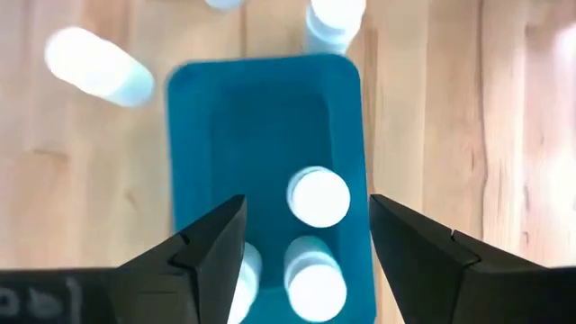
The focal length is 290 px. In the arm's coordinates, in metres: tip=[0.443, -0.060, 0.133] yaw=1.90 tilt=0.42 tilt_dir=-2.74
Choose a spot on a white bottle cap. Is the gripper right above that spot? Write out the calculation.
White bottle cap: pixel (319, 192)
Spot straight below the gripper: (308, 198)
Offset right in the image ≈ 0.007 m
Offset up in the image ≈ 0.004 m
Image right, in the arm's axes = (cos(yaw), sin(yaw)) = (cos(1.90), sin(1.90)) = (-0.323, 0.946)
Image up, in the arm's axes = (-sin(yaw), cos(yaw)) = (-0.946, -0.323)
Move = offset right × image right + offset up × image up = 0.007 × (-0.323, 0.946) + 0.004 × (-0.946, -0.323) = (-0.006, 0.005) m
Target = tip + move = (0.443, -0.060) + (-0.006, 0.005) = (0.437, -0.055) m
Distance to move = √((-0.006)² + 0.005²) = 0.008 m
Lined up (within 0.02 m)? 0.008 < 0.02, so yes
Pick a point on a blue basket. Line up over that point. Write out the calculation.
Blue basket: pixel (265, 113)
Spot straight below the gripper: (308, 198)
Offset right in the image ≈ -0.035 m
Offset up in the image ≈ 0.068 m
Image right, in the arm's axes = (cos(yaw), sin(yaw)) = (cos(1.90), sin(1.90)) = (-0.323, 0.946)
Image up, in the arm's axes = (-sin(yaw), cos(yaw)) = (-0.946, -0.323)
Move = offset right × image right + offset up × image up = -0.035 × (-0.323, 0.946) + 0.068 × (-0.946, -0.323) = (-0.053, -0.055) m
Target = tip + move = (0.443, -0.060) + (-0.053, -0.055) = (0.390, -0.115) m
Distance to move = √((-0.053)² + (-0.055)²) = 0.076 m
Lined up before the move (within 0.02 m)? 0.076 ≥ 0.02, so no
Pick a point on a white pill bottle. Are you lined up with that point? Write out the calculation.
White pill bottle: pixel (335, 16)
Spot straight below the gripper: (308, 198)
Offset right in the image ≈ 0.018 m
Offset up in the image ≈ 0.117 m
Image right, in the arm's axes = (cos(yaw), sin(yaw)) = (cos(1.90), sin(1.90)) = (-0.323, 0.946)
Image up, in the arm's axes = (-sin(yaw), cos(yaw)) = (-0.946, -0.323)
Move = offset right × image right + offset up × image up = 0.018 × (-0.323, 0.946) + 0.117 × (-0.946, -0.323) = (-0.116, -0.021) m
Target = tip + move = (0.443, -0.060) + (-0.116, -0.021) = (0.327, -0.081) m
Distance to move = √((-0.116)² + (-0.021)²) = 0.118 m
Lined up (within 0.02 m)? 0.118 ≥ 0.02, so no
